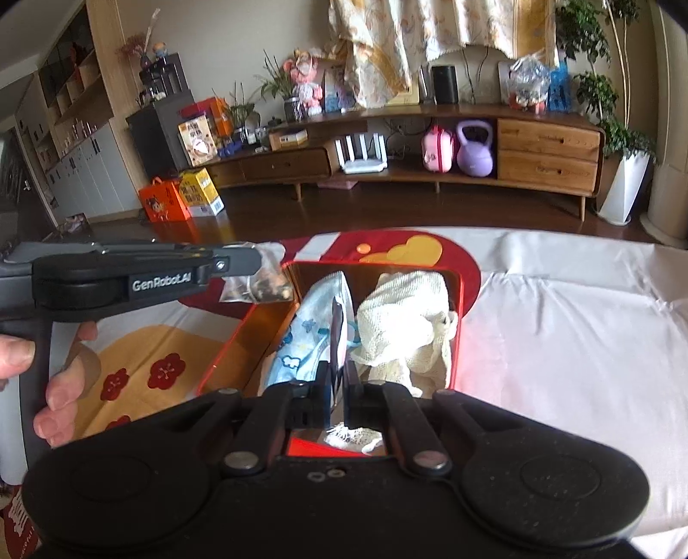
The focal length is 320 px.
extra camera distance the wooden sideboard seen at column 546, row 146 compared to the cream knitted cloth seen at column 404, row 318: 84.1cm
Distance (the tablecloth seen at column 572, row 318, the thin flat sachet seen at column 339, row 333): 27.7cm
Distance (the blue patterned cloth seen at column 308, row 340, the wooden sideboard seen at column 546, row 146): 138.7cm
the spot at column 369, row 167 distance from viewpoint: 157.3cm
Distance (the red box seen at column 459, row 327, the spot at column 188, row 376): 27.4cm
